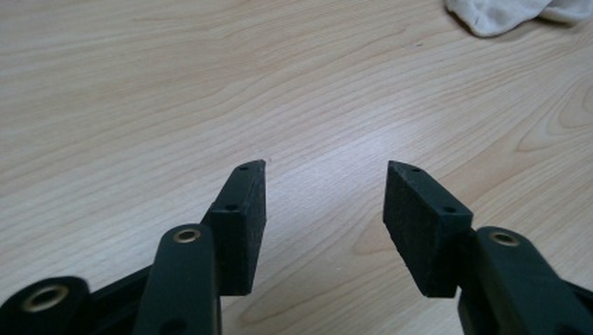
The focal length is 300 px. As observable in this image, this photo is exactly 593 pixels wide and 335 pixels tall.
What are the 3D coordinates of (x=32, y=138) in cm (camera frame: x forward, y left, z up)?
(16.7, 14.6, 1.6)

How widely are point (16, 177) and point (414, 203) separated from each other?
7.45 inches

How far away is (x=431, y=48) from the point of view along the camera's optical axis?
0.239 metres

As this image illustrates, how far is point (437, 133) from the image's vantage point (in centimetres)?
19.1

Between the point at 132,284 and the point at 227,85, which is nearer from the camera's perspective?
the point at 132,284

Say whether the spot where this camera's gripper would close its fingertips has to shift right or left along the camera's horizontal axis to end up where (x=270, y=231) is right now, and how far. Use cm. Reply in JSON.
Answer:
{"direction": "left", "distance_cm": 2.2}

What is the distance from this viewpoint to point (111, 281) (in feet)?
0.432

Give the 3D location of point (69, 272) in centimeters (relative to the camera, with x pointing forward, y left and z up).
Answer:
(13.2, 10.0, -4.6)

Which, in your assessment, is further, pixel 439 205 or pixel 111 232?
pixel 111 232

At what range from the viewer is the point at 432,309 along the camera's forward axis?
13.5 cm

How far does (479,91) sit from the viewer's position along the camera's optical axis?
0.216 m

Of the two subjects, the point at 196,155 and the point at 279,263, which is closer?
the point at 279,263

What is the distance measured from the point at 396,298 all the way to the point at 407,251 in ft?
0.203

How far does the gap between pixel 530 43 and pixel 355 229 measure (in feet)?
0.773

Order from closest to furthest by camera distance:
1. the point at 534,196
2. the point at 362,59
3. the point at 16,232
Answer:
the point at 16,232
the point at 534,196
the point at 362,59

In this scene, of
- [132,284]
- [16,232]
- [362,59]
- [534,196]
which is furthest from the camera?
[362,59]

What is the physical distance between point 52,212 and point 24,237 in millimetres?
14

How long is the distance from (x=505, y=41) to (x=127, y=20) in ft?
0.997

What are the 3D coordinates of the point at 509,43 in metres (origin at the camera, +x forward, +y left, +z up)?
(0.250, -0.177, 0.103)

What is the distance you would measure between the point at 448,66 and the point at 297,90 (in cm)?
12.0

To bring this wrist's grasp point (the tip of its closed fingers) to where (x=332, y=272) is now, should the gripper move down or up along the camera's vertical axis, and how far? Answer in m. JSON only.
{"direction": "down", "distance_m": 0.041}

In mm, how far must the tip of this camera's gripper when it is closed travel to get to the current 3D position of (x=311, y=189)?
50

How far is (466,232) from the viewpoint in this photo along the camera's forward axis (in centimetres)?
7.1

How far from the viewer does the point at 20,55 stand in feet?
0.654

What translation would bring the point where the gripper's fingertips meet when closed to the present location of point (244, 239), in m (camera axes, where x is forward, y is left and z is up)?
(-0.039, 0.023, -0.010)

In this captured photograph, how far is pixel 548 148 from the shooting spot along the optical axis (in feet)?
0.629

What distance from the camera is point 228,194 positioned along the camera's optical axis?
0.265ft
